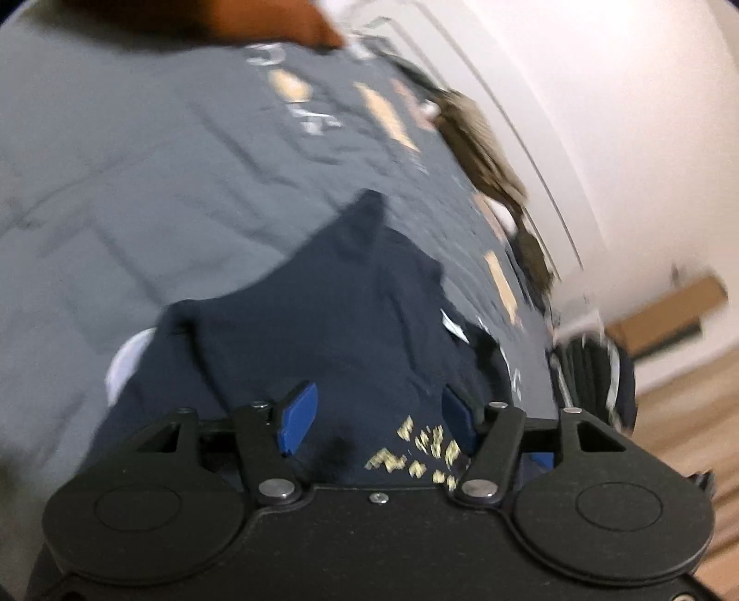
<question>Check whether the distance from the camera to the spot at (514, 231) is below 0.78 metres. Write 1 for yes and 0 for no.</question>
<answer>0</answer>
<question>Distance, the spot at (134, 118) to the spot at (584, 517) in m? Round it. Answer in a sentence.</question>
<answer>In the real scene, the spot at (134, 118) and the spot at (584, 517) are separated by 0.27 metres, point to point.</answer>
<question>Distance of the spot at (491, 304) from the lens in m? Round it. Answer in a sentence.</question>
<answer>Looking through the camera, the spot at (491, 304) is about 0.68 metres away.</answer>
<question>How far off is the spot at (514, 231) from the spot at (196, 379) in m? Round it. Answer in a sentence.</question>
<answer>Taking depth into account, the spot at (196, 379) and the spot at (514, 231) are 1.58 metres apart.</answer>
